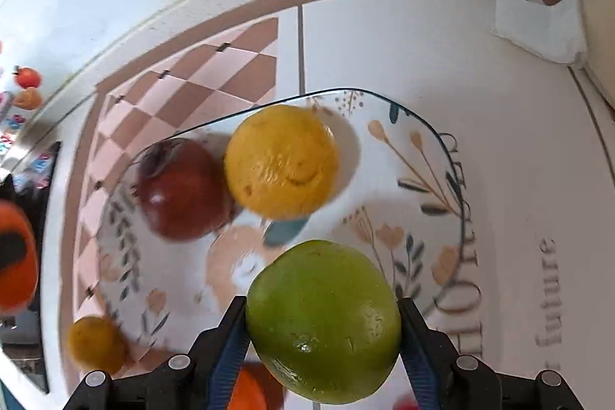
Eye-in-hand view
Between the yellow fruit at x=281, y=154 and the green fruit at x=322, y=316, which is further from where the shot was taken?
yellow fruit
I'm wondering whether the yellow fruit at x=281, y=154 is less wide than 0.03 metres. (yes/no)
No.
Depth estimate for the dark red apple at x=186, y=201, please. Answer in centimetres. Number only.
15.6
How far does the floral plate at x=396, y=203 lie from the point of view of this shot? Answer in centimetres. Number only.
16.9
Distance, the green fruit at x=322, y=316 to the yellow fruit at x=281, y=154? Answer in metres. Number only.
0.077
